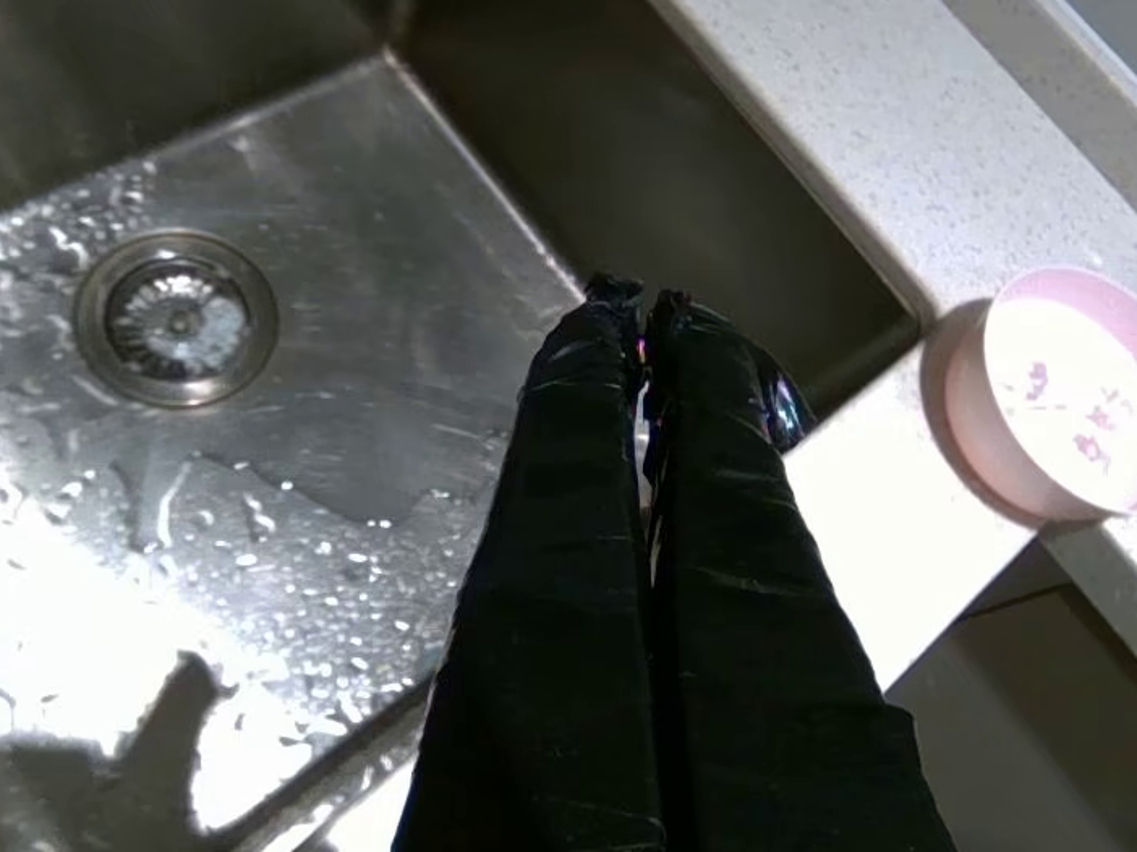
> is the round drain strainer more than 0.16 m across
No.
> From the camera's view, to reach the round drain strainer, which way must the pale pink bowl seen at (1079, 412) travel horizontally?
Left.
